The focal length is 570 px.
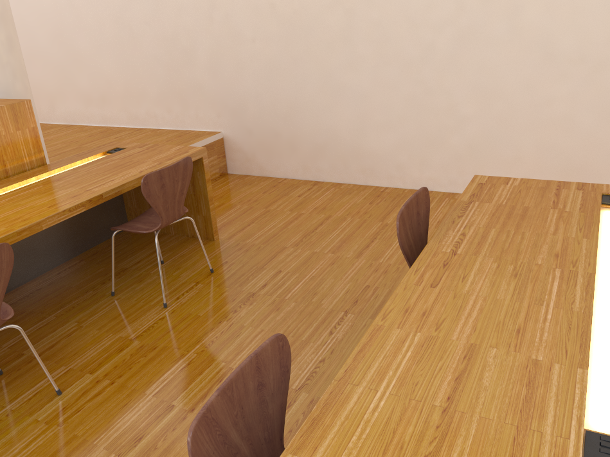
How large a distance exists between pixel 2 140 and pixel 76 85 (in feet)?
8.48

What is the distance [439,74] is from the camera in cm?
390

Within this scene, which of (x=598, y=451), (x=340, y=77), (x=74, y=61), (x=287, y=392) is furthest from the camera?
(x=74, y=61)

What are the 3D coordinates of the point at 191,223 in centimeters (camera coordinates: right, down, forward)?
(-74, -4, 368)

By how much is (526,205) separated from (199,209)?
207cm

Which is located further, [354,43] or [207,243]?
[354,43]

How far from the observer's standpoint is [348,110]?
4299mm

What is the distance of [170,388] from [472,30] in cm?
289

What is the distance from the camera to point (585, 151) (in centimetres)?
366

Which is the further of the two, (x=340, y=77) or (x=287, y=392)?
(x=340, y=77)

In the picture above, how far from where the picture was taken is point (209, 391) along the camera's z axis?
2.26m

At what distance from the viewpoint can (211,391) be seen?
226 centimetres

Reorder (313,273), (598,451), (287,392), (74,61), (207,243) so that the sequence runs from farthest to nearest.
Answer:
(74,61) > (207,243) > (313,273) > (287,392) > (598,451)

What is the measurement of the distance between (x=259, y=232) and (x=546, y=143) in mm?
1975

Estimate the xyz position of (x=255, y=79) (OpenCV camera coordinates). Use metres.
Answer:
(-0.40, -1.19, 4.56)

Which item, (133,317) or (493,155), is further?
(493,155)

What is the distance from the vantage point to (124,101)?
5269 mm

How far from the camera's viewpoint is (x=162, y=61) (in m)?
4.90

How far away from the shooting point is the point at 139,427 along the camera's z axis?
2095mm

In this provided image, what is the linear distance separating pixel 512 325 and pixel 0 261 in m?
1.70

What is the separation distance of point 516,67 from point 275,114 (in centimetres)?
185

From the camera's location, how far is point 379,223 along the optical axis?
12.2 feet

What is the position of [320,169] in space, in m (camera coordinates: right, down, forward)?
(0.12, -0.48, 4.60)
